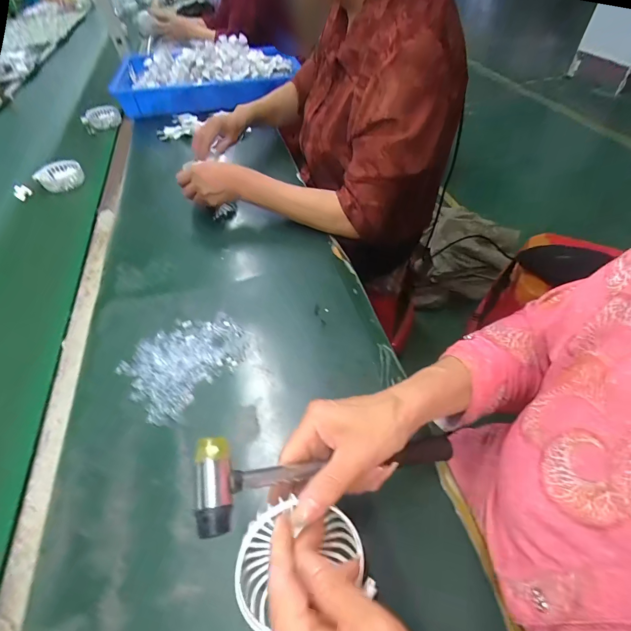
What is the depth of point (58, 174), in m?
0.75
